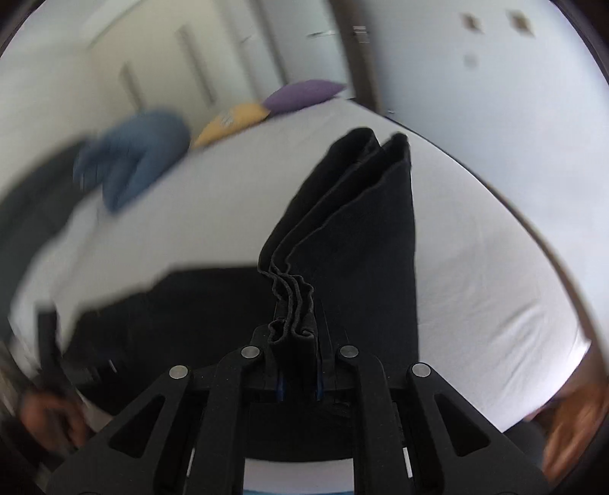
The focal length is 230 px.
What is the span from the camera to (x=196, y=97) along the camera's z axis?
190.1 centimetres

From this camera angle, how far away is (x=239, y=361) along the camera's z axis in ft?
0.236

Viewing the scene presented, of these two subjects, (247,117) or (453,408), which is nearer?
(453,408)

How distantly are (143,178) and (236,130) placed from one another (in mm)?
452

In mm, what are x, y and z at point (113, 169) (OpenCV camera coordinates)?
(-777, -334, 717)

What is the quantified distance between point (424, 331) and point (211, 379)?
0.167 m

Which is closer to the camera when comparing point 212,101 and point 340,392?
point 340,392

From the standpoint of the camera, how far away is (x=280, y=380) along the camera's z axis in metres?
0.069

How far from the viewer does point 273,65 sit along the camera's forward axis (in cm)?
223.8

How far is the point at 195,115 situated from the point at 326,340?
2.653 metres

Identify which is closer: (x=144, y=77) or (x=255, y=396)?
(x=255, y=396)

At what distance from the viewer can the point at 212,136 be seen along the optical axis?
91.5 centimetres

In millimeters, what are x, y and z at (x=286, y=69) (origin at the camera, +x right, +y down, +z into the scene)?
(-142, -2293, 2361)

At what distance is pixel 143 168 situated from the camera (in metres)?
0.759

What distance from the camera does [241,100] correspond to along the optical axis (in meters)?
2.008

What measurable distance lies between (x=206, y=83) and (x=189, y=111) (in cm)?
35.5

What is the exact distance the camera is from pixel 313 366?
0.249 ft
